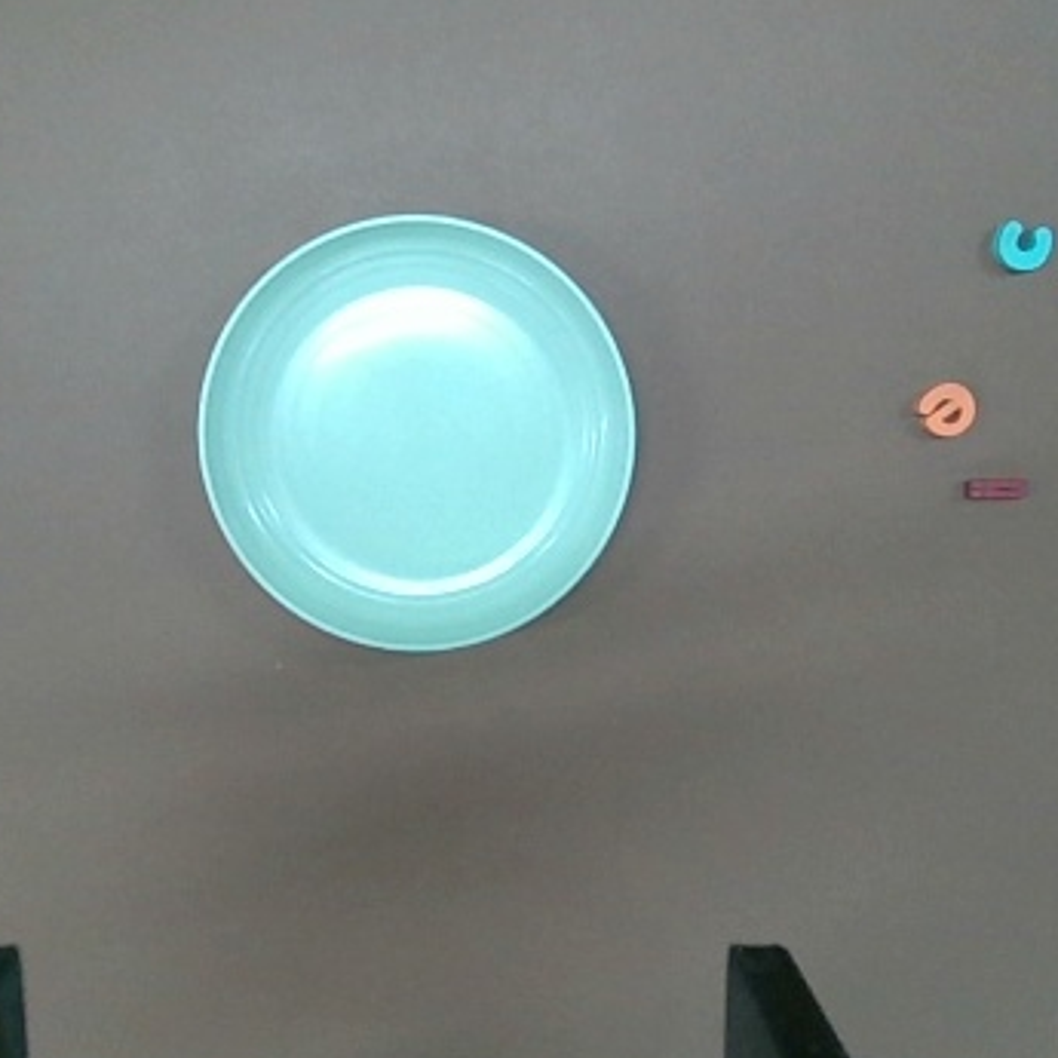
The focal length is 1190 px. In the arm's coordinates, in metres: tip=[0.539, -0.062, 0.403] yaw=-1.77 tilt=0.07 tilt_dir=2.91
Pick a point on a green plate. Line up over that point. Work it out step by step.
Green plate: pixel (418, 430)
Where the gripper would land: (435, 516)
Gap right in the picture ≈ -0.007 m
Gap up in the picture ≈ 0.040 m
Picture right, in the arm's axes = (cos(yaw), sin(yaw)) = (cos(-1.77), sin(-1.77)) = (-0.198, -0.980)
Picture up, in the arm's axes = (-sin(yaw), cos(yaw)) = (0.980, -0.198)
Move = gap right · picture right + gap up · picture up = -0.007 · (-0.198, -0.980) + 0.040 · (0.980, -0.198) = (0.041, -0.001) m
Goal = tip + move = (0.539, -0.062) + (0.041, -0.001) = (0.580, -0.063) m
Distance to move = √(0.041² + (-0.001)²) = 0.041 m
Already lined up (within 0.02 m)? 0.041 ≥ 0.02, so no
